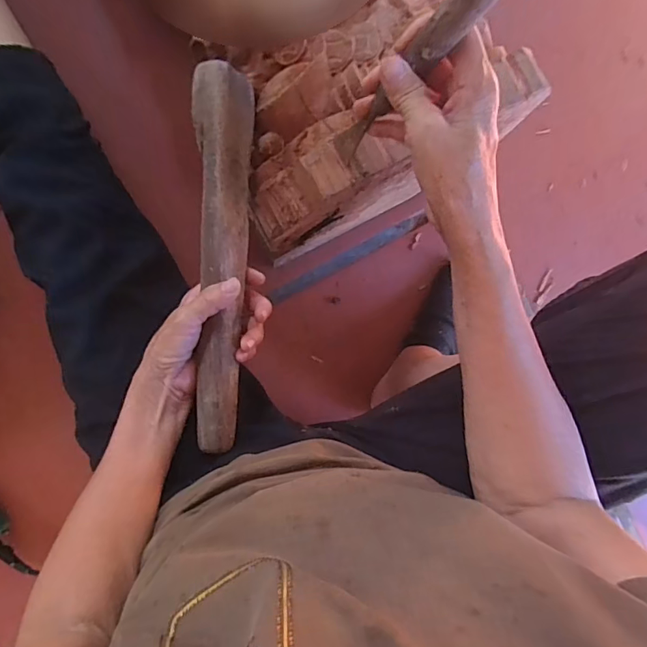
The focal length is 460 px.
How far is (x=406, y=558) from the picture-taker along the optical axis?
10.26 inches

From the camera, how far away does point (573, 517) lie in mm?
296

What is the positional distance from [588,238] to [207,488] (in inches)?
24.34

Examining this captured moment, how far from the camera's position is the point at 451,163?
0.302 m

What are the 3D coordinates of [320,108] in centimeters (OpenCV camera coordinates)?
(-0.5, -18.9, 42.6)

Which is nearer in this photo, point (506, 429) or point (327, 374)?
point (506, 429)

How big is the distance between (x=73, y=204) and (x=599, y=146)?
68.2 centimetres

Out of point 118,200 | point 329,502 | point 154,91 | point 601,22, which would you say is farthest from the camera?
point 601,22

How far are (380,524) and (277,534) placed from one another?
0.214 feet

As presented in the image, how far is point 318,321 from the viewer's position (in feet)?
2.073

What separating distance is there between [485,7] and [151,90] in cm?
45.8

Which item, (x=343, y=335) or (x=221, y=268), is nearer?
(x=221, y=268)

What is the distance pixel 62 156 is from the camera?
439 millimetres

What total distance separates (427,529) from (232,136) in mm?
342

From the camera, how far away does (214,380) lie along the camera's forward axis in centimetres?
40.4

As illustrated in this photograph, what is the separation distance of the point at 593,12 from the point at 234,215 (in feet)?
1.935

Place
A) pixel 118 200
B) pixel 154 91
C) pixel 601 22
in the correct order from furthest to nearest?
pixel 601 22 > pixel 154 91 > pixel 118 200

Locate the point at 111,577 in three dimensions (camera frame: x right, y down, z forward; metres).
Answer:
(-0.164, 0.196, 0.334)

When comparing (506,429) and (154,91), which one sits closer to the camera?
(506,429)

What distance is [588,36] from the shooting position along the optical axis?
2.163ft

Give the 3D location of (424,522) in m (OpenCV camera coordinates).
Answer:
(0.061, 0.122, 0.279)

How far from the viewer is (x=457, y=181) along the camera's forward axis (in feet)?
0.999

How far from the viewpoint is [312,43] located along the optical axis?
1.407 feet
